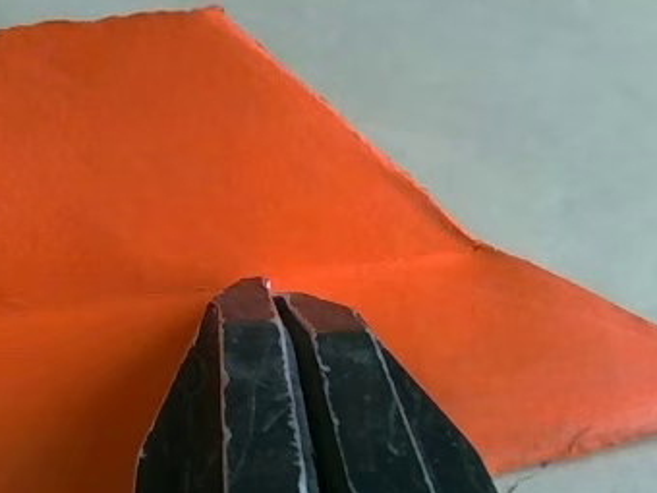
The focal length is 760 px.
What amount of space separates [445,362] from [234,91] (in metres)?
0.054

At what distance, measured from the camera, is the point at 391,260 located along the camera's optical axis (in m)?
0.119

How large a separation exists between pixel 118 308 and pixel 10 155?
0.029 m

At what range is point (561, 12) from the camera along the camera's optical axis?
172 millimetres

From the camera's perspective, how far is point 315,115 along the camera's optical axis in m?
0.129

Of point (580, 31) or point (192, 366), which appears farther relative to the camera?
point (580, 31)

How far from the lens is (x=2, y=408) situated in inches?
3.67

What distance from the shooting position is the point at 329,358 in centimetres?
7.5

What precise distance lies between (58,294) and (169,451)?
43mm

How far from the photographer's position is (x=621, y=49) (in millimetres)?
168

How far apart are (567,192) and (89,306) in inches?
3.37

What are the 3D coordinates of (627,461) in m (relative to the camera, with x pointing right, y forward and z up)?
(0.040, 0.109, -0.029)

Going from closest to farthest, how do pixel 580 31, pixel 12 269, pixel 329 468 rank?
pixel 329 468 < pixel 12 269 < pixel 580 31

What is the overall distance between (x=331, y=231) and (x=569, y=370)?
1.52 inches

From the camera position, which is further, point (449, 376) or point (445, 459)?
point (449, 376)

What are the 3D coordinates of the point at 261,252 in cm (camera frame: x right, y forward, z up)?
(-1.0, 11.0, -0.1)

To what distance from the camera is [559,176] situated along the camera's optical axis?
14.1cm

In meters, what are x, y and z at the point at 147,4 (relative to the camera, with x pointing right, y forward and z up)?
(-0.036, 0.145, 0.048)

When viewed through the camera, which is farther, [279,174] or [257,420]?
[279,174]

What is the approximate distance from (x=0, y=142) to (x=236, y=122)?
3.7 cm

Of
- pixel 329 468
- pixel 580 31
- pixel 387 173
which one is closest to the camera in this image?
pixel 329 468

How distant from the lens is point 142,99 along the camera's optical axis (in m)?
0.115

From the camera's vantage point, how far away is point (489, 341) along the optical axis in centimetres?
10.8
